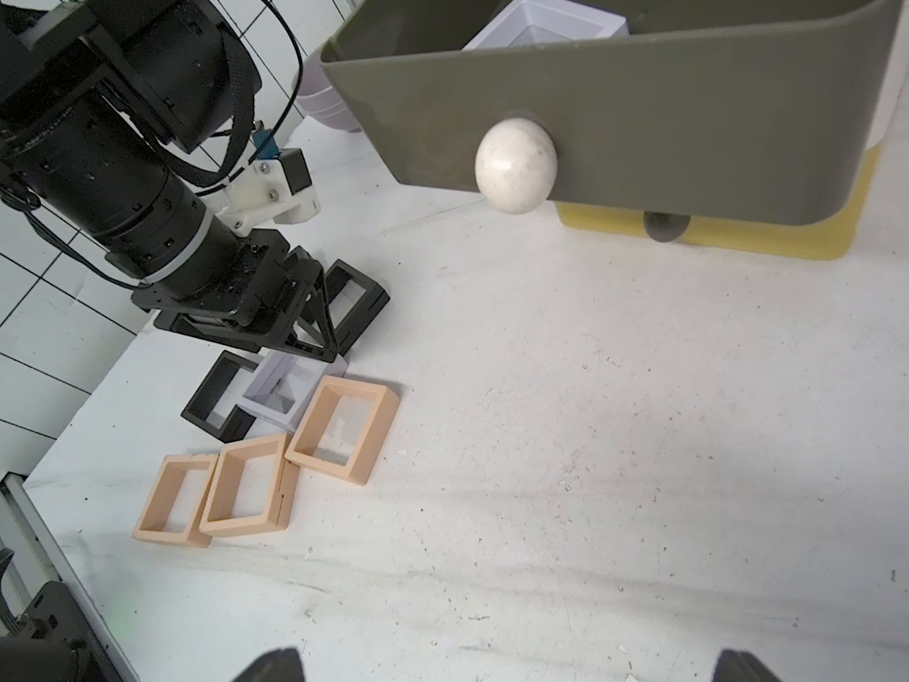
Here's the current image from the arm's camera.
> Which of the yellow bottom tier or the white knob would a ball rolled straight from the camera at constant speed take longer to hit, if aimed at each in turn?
the yellow bottom tier
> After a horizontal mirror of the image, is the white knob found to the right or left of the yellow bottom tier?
right
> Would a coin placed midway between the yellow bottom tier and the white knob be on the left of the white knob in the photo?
no
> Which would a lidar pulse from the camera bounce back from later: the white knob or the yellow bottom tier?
the yellow bottom tier
